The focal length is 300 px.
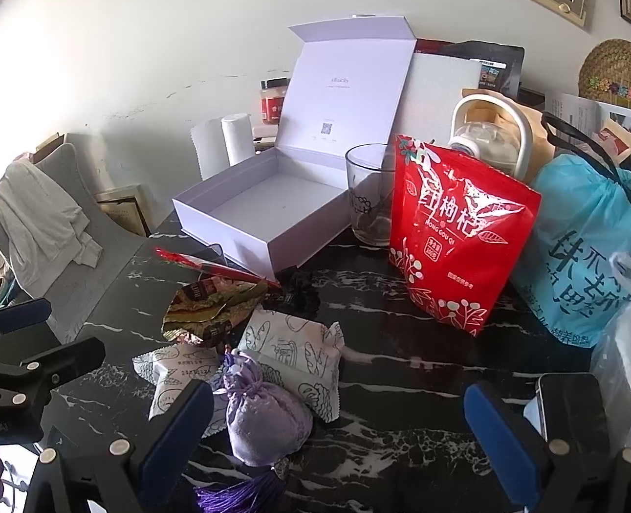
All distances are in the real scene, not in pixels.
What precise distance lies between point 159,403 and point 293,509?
0.13 metres

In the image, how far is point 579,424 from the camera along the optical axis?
13.9 cm

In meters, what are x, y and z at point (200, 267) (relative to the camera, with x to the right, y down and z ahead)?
(-0.096, 0.007, 0.238)

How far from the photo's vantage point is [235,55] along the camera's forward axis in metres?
0.62

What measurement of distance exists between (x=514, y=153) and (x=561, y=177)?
0.06 metres

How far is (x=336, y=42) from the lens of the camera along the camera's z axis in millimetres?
444

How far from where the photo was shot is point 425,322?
11.25 inches

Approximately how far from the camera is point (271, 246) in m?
0.31

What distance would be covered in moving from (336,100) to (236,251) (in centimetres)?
30.1

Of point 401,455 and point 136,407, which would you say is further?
point 136,407

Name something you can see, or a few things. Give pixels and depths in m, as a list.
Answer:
- lavender sachet (265, 420): 0.182 m
- dark phone (570, 406): 0.154 m
- blue drawstring bag (590, 249): 0.176 m
- red goji pouch (458, 234): 0.234 m

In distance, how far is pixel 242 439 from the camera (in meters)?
0.17

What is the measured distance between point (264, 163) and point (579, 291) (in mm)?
521

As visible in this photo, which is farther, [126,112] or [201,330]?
[126,112]

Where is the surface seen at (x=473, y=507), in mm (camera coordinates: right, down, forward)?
(116, 184, 142)

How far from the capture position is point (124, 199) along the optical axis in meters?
0.98

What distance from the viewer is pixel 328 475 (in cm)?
18.3

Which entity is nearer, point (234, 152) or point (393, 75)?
point (393, 75)
